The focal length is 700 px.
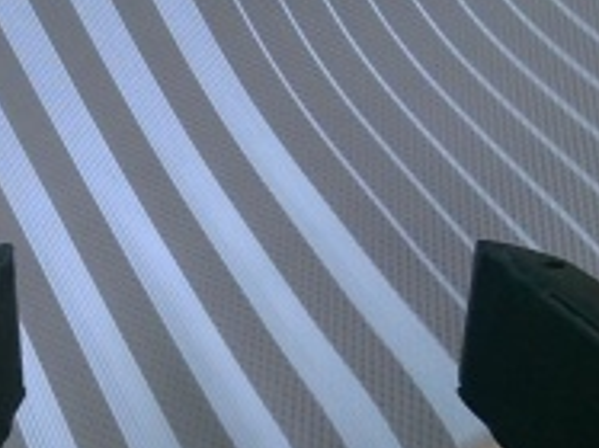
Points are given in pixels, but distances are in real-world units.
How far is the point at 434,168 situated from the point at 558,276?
12.0 centimetres

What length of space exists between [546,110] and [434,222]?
52 millimetres

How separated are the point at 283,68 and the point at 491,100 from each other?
0.209ft

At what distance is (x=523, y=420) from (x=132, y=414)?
0.11 m

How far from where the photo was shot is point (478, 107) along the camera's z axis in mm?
222

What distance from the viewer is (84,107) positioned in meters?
0.21

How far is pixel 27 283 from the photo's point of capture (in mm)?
190

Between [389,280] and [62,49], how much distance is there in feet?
0.42

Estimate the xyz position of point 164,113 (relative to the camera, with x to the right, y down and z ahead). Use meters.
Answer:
(-0.043, -0.035, 0.217)

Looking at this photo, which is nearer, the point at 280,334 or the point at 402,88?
the point at 280,334

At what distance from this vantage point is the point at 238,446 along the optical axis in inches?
6.74

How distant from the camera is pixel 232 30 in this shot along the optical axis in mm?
230

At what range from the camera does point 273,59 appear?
0.746 feet

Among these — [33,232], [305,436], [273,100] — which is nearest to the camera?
[305,436]

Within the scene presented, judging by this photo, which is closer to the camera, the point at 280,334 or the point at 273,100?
the point at 280,334

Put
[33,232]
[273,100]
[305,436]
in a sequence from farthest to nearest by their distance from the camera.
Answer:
[273,100] → [33,232] → [305,436]

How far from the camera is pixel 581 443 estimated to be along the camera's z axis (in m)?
0.08

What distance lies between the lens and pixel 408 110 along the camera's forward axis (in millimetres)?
220

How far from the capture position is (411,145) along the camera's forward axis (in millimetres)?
215

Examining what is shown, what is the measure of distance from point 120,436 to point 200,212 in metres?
0.07

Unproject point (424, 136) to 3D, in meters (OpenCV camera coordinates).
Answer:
(0.036, -0.026, 0.216)

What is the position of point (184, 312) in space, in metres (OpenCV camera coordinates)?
(-0.032, 0.024, 0.187)
